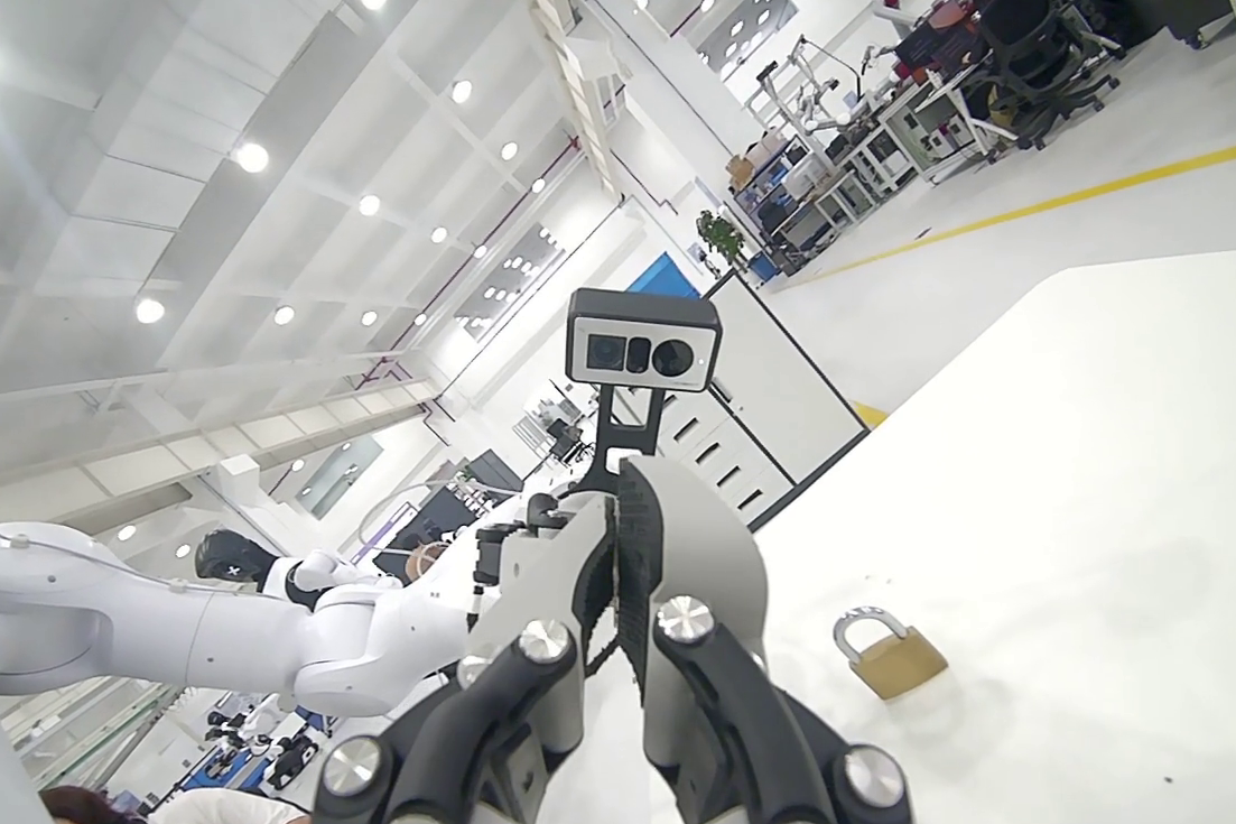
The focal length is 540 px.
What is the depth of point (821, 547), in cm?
50.1
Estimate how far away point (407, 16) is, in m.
3.505
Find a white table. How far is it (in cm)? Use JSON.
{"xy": [1098, 468], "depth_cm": 31.3}
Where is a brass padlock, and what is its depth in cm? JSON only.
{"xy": [890, 653], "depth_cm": 30.7}
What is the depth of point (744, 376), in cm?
256.4
